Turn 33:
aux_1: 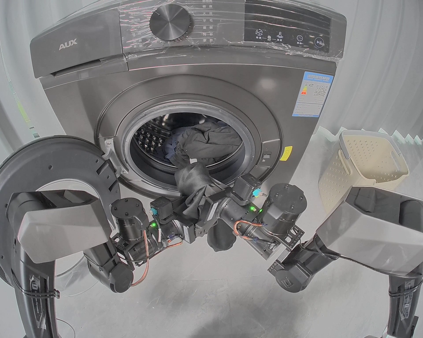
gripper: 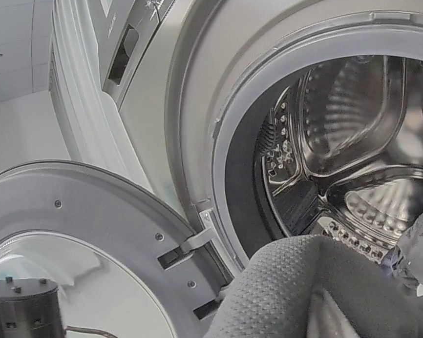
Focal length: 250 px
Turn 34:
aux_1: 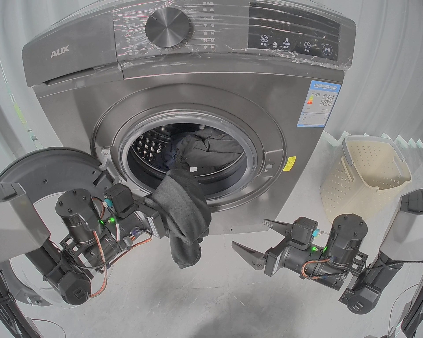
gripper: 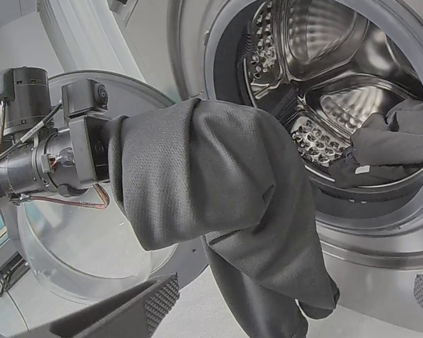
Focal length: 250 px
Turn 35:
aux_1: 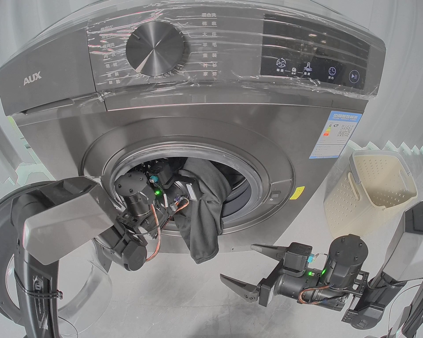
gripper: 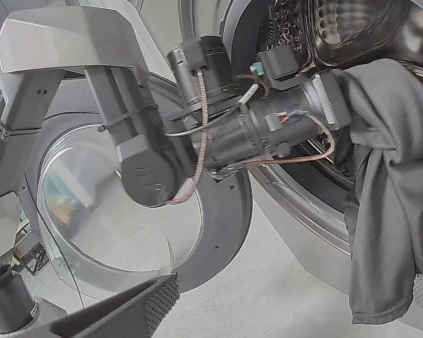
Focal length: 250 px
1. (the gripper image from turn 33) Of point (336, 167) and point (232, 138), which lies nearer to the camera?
point (232, 138)
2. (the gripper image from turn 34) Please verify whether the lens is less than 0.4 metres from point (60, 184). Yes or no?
Yes
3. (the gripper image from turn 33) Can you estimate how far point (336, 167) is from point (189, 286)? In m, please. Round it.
0.34
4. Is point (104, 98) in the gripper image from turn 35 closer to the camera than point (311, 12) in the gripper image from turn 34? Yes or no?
Yes
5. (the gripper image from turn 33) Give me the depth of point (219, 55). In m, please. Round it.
0.20
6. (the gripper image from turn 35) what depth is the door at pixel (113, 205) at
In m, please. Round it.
0.44
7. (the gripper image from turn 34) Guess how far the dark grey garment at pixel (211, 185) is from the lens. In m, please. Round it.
0.17
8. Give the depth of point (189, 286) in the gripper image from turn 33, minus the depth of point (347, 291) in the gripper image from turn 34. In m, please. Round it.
-0.12
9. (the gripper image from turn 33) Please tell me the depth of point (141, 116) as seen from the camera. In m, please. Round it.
0.34
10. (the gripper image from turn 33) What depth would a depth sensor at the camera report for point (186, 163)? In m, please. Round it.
0.30
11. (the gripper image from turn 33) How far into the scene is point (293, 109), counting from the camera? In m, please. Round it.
0.47
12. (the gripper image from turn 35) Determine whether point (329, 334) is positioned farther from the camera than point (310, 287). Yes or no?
No
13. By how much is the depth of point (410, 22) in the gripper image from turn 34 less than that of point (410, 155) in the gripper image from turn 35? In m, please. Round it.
0.05
